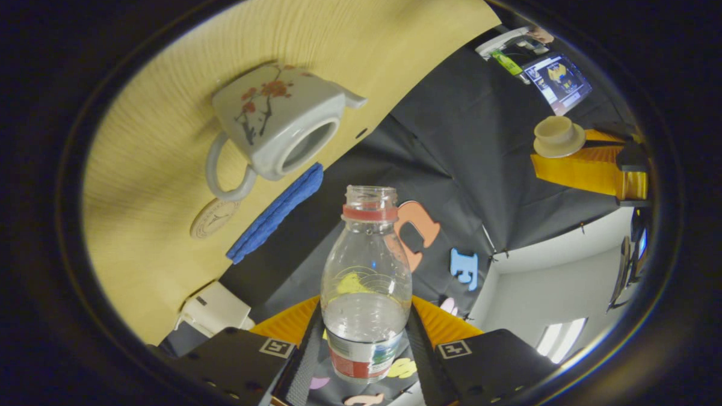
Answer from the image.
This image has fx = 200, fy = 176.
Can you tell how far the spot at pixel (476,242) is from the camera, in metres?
1.228 metres.
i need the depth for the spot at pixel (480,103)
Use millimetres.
724 millimetres.
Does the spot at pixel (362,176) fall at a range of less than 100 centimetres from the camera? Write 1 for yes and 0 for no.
1
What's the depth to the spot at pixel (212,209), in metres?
0.205 metres.
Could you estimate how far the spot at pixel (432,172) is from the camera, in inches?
41.1 inches.
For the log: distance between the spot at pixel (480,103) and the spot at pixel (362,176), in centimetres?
76.2 centimetres.
